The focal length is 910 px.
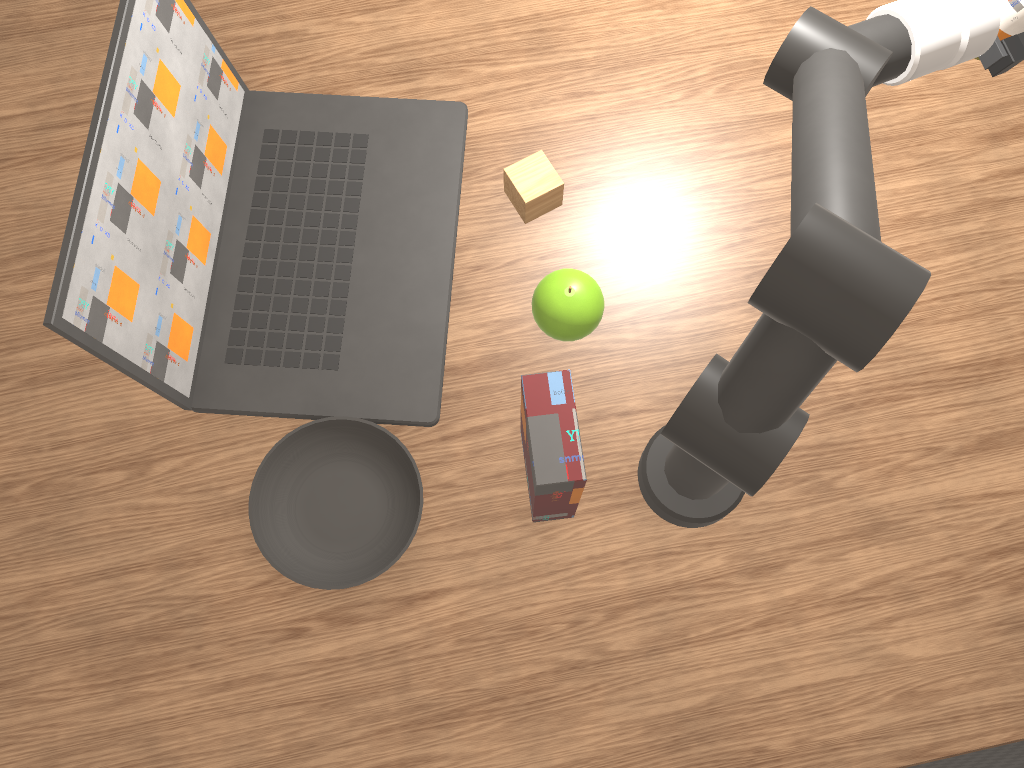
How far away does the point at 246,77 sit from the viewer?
1.002m

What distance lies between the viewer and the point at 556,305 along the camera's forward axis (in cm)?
85.2

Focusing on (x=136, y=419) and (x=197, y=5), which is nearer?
(x=136, y=419)

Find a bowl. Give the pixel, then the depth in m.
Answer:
[335, 503], 0.854 m

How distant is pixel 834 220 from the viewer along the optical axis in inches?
21.90

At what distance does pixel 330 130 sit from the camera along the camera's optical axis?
96.7 centimetres

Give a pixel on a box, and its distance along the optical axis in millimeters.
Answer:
(551, 445), 697 millimeters

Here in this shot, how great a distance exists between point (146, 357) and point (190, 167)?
194 mm

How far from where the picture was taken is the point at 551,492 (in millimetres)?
719

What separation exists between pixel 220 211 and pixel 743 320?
538mm

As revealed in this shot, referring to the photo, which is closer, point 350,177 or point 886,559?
point 886,559

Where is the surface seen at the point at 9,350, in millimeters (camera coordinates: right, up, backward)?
(-499, 33, -907)

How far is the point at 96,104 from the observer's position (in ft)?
2.381

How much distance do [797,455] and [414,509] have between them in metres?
0.365

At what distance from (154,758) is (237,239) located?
492 mm

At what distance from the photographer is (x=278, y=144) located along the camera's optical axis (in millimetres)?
963

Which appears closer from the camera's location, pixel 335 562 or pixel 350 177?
pixel 335 562

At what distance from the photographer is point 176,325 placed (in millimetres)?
843

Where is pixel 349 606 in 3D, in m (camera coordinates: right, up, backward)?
(-0.147, -0.202, -0.829)
